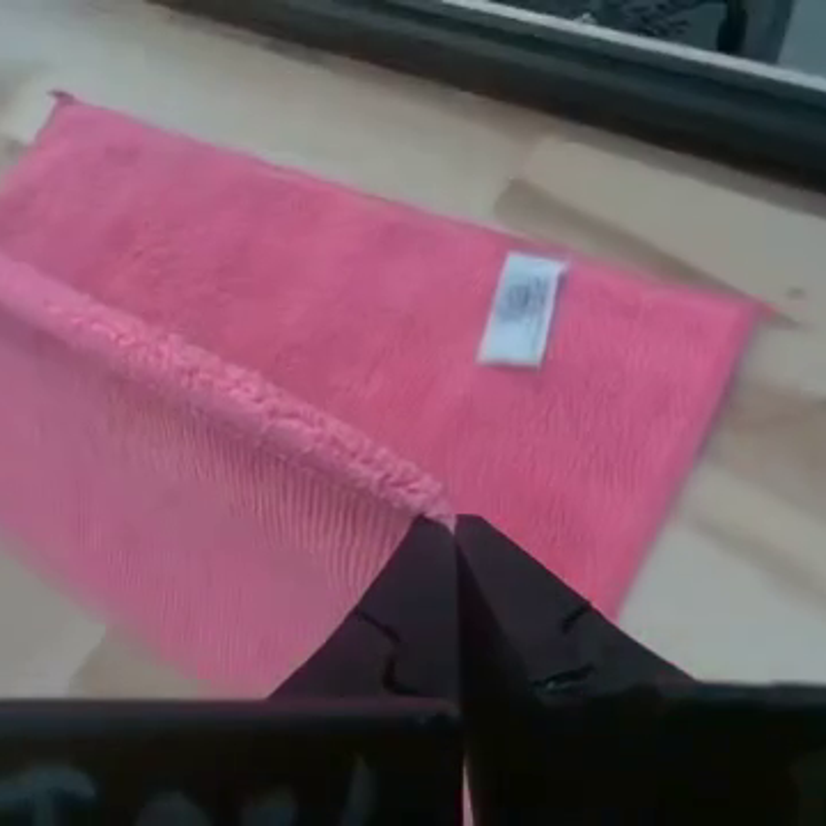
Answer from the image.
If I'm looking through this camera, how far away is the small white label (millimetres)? 234
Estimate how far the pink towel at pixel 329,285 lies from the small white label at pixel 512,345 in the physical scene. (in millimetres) 70
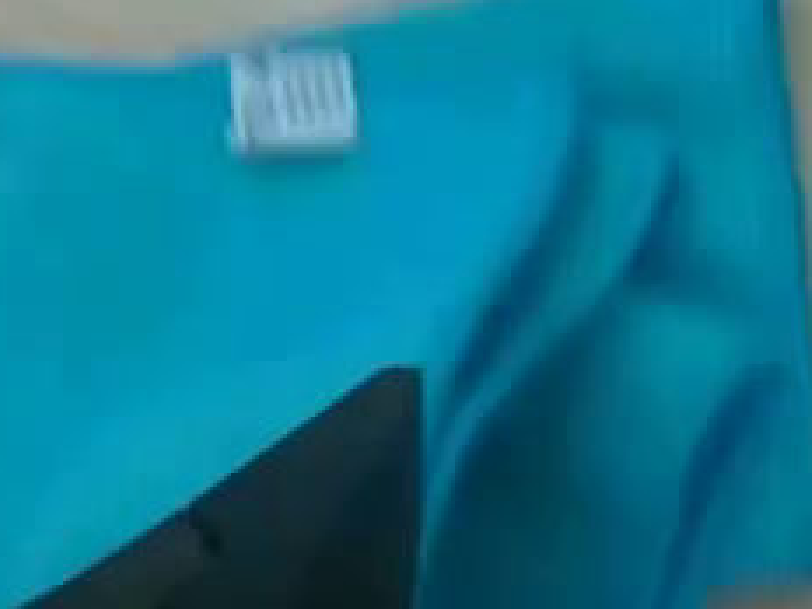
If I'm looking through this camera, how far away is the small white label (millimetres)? 180
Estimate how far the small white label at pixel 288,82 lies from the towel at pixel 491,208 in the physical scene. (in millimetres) 42
